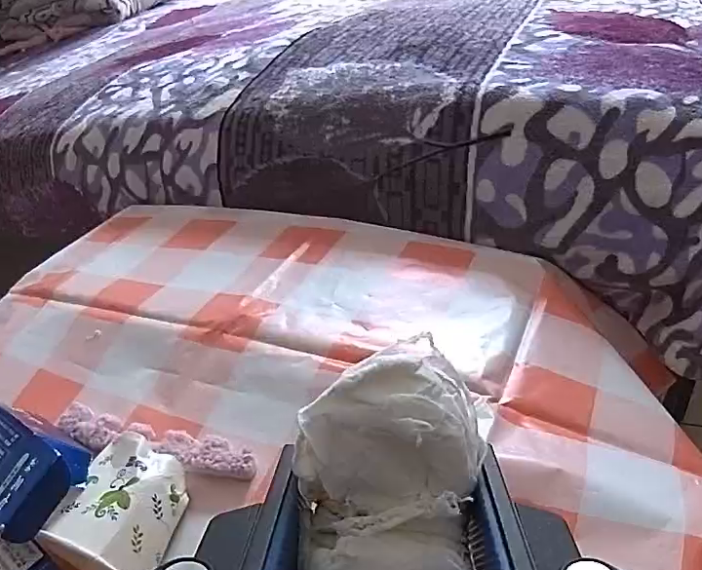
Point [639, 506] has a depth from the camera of 263 millimetres.
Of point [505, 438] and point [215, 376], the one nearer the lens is point [505, 438].
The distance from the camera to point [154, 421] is 368 millimetres.
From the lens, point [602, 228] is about 456 millimetres away.
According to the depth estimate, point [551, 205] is 473 millimetres from the camera.
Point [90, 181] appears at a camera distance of 698 millimetres.
